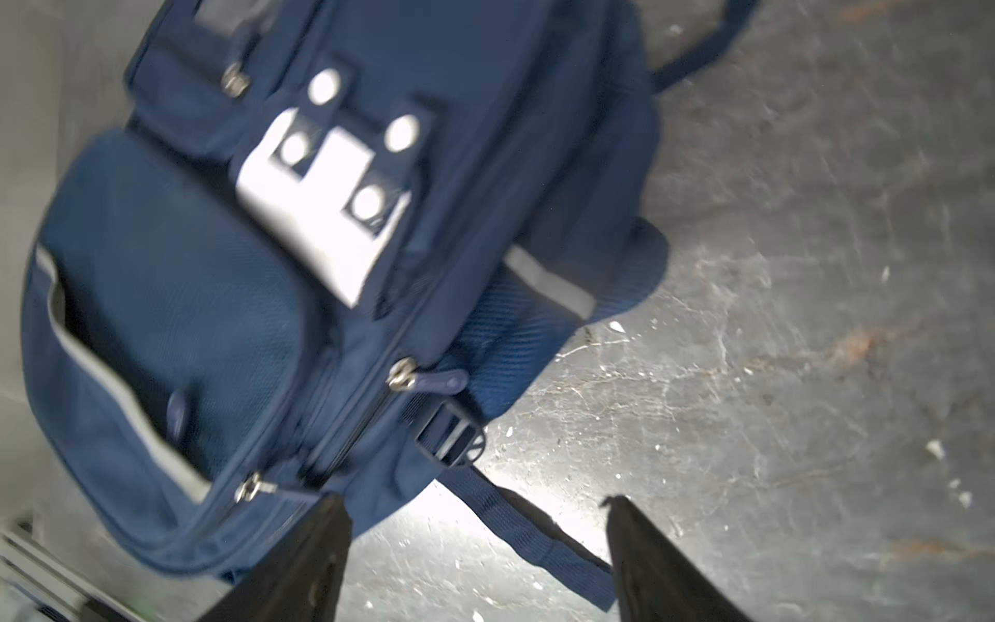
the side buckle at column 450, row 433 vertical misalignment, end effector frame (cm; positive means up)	-4.7
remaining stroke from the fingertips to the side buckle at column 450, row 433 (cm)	7.4
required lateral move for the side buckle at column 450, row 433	left
